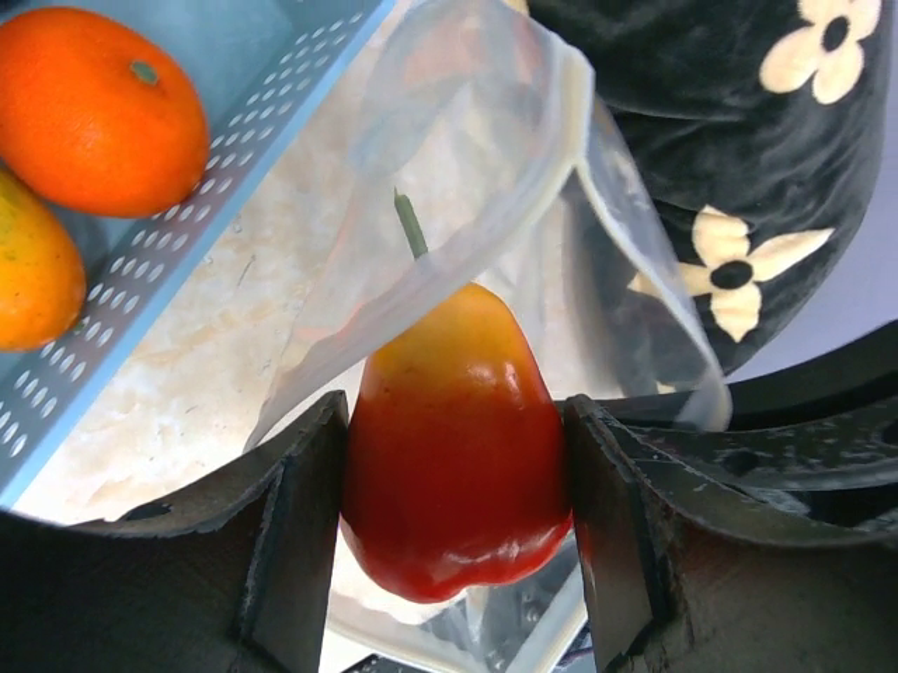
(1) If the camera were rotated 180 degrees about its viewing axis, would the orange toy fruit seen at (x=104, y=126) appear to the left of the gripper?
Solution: no
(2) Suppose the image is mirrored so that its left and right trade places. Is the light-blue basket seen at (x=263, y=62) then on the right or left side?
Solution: right
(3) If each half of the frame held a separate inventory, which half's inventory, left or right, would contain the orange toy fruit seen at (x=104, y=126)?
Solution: left
